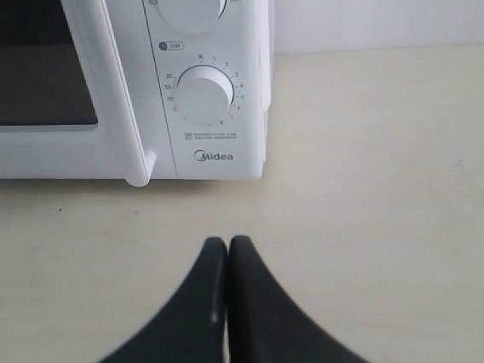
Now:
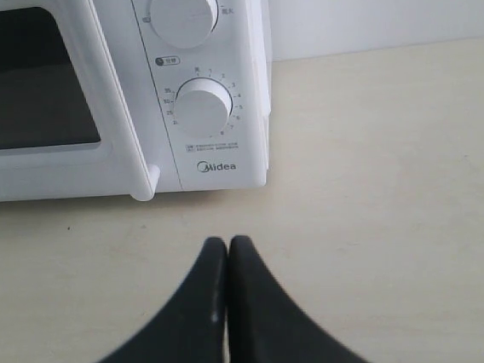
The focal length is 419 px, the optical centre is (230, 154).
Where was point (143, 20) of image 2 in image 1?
[149, 2]
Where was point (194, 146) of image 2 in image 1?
[192, 135]
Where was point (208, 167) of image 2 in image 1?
[205, 156]
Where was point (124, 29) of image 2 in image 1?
[129, 10]
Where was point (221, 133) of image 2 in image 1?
[221, 122]
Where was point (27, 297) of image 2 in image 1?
[15, 277]
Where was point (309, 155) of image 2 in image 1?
[306, 150]
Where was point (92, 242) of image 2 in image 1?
[84, 225]
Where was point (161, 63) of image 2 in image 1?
[165, 48]
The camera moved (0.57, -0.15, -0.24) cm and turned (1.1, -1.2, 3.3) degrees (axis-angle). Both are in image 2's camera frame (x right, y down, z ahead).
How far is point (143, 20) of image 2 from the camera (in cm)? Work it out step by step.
Same point in image 1: (149, 2)
Lens distortion: small
Corrected for the turn = (149, 2) rotated by (-1.1, 1.2, -3.3) degrees = (150, 16)
Parallax in x = 150 − 143 = 7 px, too small to triangulate
Depth ≈ 30.3 cm
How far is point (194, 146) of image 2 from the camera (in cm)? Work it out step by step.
Same point in image 1: (192, 135)
Lens distortion: small
Corrected for the turn = (192, 135) rotated by (-1.1, 1.2, -3.3) degrees = (200, 145)
Parallax in x = 200 − 194 = 6 px, too small to triangulate
Depth ≈ 36.7 cm
